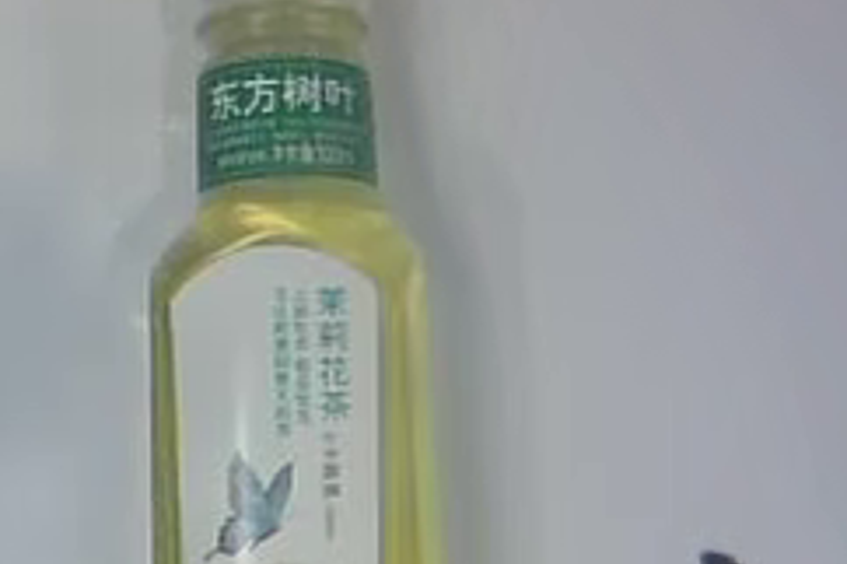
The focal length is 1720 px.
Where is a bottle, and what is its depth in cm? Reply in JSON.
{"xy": [295, 481], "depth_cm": 35.5}
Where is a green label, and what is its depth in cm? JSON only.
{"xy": [274, 113], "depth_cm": 38.1}
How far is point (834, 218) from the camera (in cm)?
42.0
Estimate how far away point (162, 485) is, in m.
0.36
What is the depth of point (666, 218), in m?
0.42
